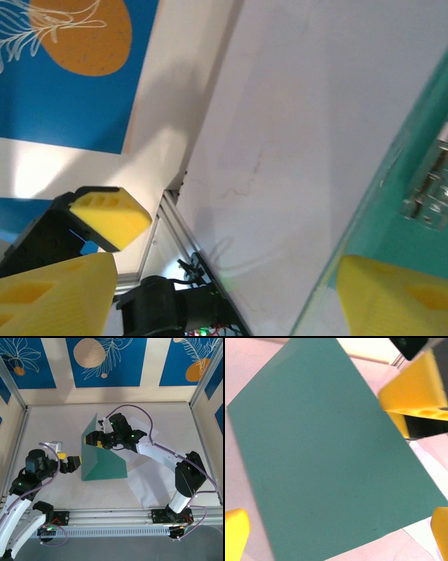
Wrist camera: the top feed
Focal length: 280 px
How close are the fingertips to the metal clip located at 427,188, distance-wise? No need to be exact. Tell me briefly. The separation between the fingertips and the metal clip located at 427,188 measures 9 inches.
